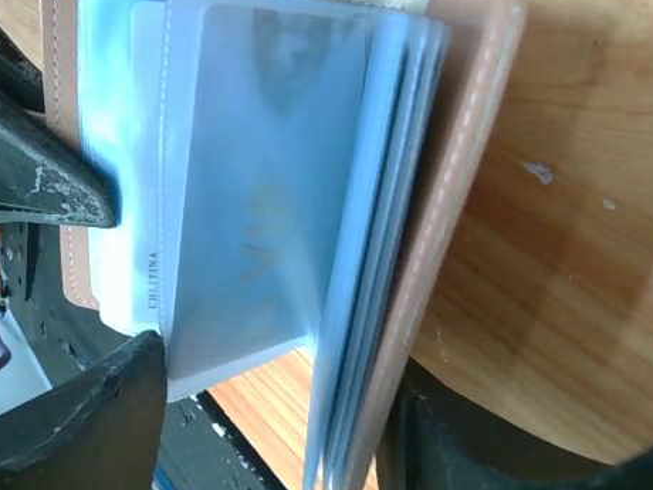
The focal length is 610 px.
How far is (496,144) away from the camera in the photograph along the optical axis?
13.5cm

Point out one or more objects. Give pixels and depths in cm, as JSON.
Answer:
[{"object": "pale card", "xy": [144, 148], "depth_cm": 14.2}]

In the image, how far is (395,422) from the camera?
0.091 metres

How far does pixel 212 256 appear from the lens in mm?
125

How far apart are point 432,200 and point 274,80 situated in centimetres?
3.6

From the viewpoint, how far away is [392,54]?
0.103 meters

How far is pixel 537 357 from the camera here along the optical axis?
0.440ft

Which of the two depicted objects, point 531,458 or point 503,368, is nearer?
point 531,458

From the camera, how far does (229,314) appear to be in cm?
13.5

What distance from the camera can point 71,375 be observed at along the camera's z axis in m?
0.353

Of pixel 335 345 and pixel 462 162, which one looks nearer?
pixel 462 162

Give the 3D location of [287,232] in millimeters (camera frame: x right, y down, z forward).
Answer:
(-9, -3, 131)

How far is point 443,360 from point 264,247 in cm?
5.6

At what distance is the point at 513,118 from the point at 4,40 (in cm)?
12.6

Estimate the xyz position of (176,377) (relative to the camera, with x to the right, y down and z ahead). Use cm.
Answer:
(-3.4, 3.0, 13.7)

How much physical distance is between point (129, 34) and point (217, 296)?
0.060 meters

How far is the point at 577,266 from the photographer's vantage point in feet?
0.411

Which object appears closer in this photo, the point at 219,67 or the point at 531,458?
the point at 531,458
